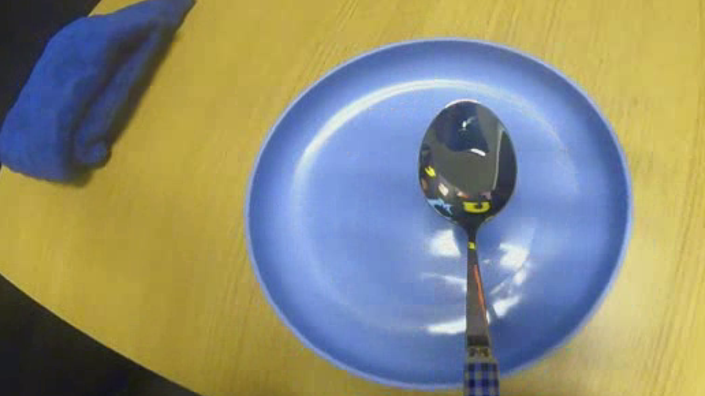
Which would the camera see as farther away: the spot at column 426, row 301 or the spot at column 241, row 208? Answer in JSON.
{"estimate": "spot at column 241, row 208"}

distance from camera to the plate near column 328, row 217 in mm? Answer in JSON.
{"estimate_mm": 256}

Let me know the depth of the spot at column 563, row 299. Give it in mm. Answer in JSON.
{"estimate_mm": 197}

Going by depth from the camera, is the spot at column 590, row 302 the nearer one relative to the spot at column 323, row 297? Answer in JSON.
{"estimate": true}

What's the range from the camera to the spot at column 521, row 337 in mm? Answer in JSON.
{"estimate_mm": 197}

